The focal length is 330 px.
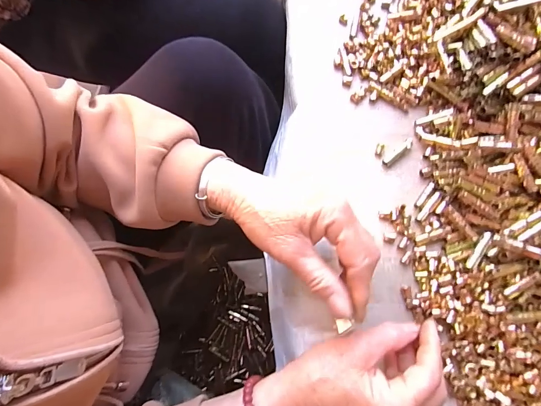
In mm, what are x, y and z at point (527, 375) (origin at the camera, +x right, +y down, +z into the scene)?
(204, 137, 263)

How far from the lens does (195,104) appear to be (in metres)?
0.36

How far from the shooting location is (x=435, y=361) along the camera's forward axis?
246 mm

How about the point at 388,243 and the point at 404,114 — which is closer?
the point at 388,243

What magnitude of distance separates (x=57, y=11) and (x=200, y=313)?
1.773 ft

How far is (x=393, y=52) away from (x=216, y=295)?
1.632 feet

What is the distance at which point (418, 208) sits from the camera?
1.097 feet

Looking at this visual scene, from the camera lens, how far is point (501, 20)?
13.31 inches

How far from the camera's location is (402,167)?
35.3 cm

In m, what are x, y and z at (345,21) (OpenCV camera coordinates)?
(0.092, -0.221, 0.404)

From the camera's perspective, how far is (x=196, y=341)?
62.1cm

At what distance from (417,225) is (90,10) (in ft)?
1.79

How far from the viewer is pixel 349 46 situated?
389 mm

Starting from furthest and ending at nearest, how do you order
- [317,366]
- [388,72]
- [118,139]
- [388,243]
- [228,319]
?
[228,319]
[388,72]
[388,243]
[118,139]
[317,366]

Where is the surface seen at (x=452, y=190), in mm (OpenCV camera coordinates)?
(180, -13, 326)

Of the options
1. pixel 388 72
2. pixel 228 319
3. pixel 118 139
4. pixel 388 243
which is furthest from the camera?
pixel 228 319

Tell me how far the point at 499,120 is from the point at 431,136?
2.67 inches

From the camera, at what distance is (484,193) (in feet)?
1.05

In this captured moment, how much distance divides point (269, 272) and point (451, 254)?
0.19m

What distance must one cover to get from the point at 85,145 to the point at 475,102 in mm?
381

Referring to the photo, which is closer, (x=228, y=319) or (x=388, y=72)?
(x=388, y=72)

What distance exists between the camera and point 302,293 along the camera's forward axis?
0.33 metres
